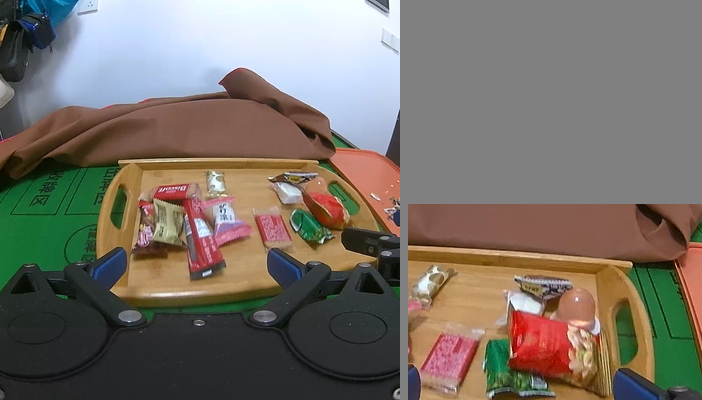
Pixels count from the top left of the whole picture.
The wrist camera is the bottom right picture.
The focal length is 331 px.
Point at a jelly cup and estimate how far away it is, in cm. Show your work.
Location: (578, 308)
Endpoints: (559, 300), (595, 312)
Apparent size = sqrt((595 - 559)^2 + (312 - 300)^2) = 38 px
Actual size ≈ 3.4 cm
Depth = focal length * actual size / apparent size = 331 * 3.4 / 38 = 29.6 cm
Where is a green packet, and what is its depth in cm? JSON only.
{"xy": [509, 374], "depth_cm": 23.1}
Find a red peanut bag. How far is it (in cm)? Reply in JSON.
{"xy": [555, 350], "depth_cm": 22.9}
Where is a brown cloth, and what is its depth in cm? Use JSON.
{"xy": [480, 207], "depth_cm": 45.3}
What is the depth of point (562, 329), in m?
0.241
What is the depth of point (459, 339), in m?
0.280
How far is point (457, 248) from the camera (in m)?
0.401
